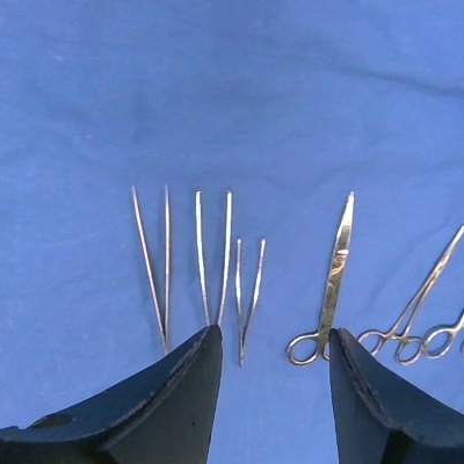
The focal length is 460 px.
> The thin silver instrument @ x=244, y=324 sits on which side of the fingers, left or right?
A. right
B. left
B
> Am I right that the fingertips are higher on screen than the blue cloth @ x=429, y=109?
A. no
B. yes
A
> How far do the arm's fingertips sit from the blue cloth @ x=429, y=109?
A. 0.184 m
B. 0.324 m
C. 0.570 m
A
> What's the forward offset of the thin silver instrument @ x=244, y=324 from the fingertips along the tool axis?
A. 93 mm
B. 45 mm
A
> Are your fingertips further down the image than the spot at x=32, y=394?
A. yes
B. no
B
